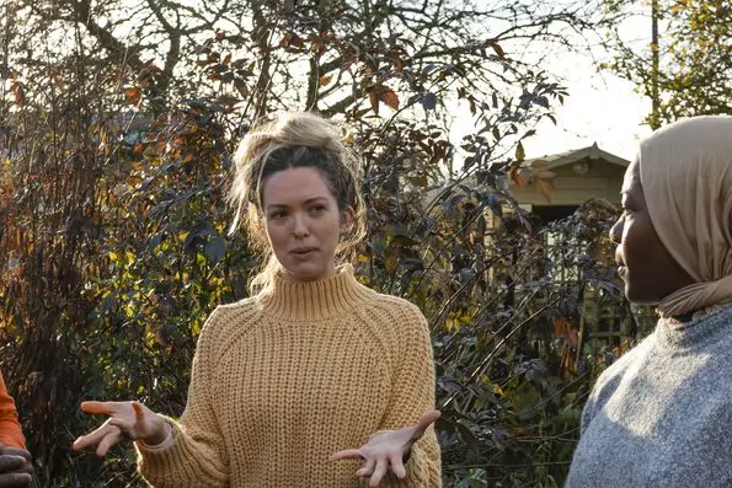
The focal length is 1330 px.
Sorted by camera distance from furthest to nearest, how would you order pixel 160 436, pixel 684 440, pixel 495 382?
pixel 495 382, pixel 160 436, pixel 684 440

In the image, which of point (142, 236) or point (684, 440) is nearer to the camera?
point (684, 440)

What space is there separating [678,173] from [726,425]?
46cm

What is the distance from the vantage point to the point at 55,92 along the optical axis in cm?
566

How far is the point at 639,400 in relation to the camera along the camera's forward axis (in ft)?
7.81

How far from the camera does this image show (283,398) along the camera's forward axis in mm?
3237

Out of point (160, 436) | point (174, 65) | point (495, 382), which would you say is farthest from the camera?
point (174, 65)

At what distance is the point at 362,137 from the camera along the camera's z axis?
202 inches

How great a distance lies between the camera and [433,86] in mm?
5500

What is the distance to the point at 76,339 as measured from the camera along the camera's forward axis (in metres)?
5.19

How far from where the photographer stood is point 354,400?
3234mm

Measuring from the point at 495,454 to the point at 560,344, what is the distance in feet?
1.84

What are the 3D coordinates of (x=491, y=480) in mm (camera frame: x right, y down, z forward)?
(481, 905, 5041)

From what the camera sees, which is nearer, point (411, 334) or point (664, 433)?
point (664, 433)

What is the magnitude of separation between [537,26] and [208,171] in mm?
4472

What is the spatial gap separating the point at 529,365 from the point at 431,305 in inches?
16.9

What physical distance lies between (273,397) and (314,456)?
181 mm

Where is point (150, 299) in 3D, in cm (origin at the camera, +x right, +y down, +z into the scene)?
(-80, 21, 492)

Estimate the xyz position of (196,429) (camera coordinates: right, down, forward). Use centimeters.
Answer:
(-43, 47, 334)

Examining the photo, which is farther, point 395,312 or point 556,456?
point 556,456

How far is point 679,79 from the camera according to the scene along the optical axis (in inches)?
558

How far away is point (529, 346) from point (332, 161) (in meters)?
1.91

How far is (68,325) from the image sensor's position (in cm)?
517
